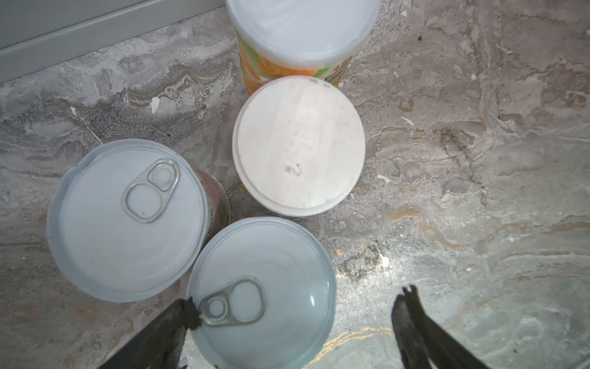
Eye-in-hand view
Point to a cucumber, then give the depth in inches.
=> cucumber not found
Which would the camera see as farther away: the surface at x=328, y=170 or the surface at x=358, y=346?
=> the surface at x=358, y=346
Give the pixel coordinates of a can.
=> x=271, y=255
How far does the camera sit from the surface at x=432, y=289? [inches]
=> about 6.8 inches
